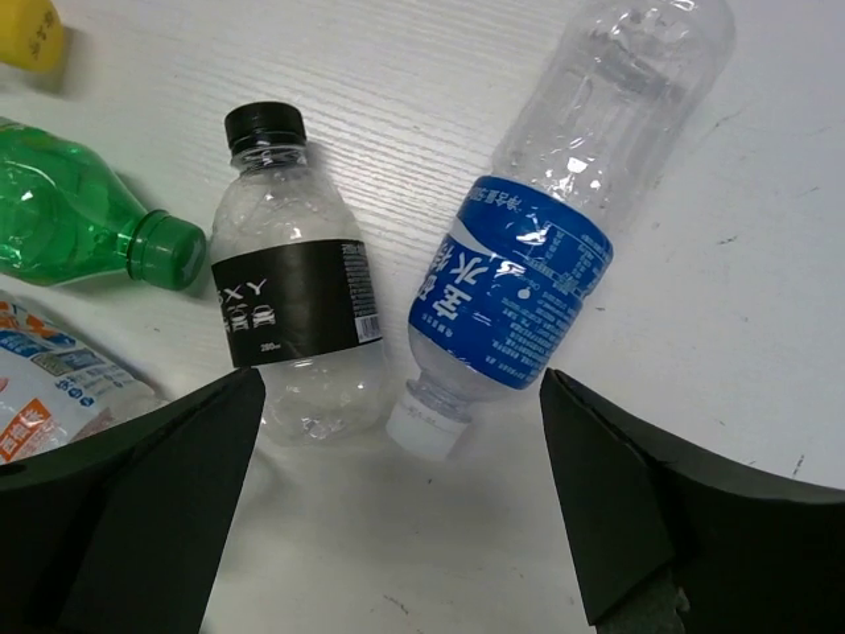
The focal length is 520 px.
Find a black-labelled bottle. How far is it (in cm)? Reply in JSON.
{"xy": [288, 254], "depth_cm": 19.2}
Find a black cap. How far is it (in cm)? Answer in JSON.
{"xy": [262, 124], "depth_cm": 20.2}
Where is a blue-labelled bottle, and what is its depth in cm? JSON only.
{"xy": [526, 250], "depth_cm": 18.9}
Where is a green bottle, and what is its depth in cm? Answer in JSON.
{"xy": [71, 223], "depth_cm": 20.0}
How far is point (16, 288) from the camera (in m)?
0.25
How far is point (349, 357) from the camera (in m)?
0.20
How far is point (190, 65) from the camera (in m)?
0.24
